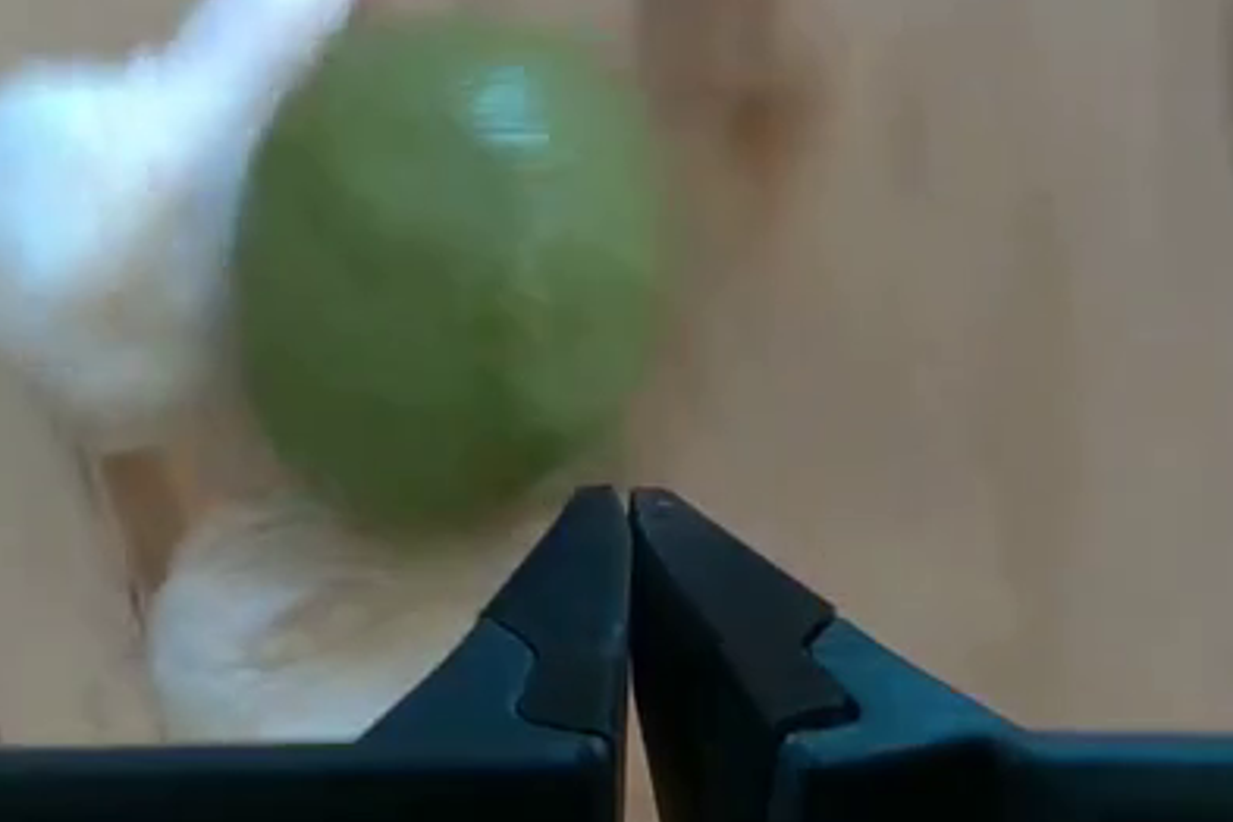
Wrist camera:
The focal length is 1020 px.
What width must the gripper clear to close on the green fruit (cm)? Answer: Approximately 4.9 centimetres
camera to the whitish garlic bulb located at column 89, row 170 distance pls
Give it in cm. Answer: Approximately 12.6 centimetres
